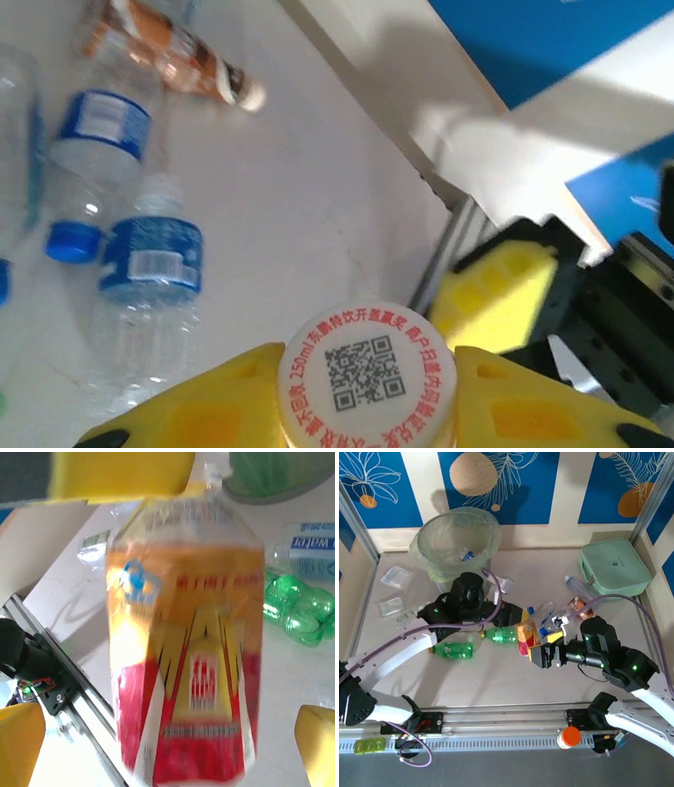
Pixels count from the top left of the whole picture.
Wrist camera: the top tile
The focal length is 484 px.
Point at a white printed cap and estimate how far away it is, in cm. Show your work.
Pixel: (366, 380)
Edges: (278, 396), (455, 396)
Size in the image = 455 - 278 = 177 px
True size: about 2.7 cm
Distance from the camera = focal length * true size / size in the image = 484 * 2.7 / 177 = 7.4 cm
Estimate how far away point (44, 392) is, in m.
0.286
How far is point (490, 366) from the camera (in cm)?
8.2
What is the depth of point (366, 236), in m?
0.535
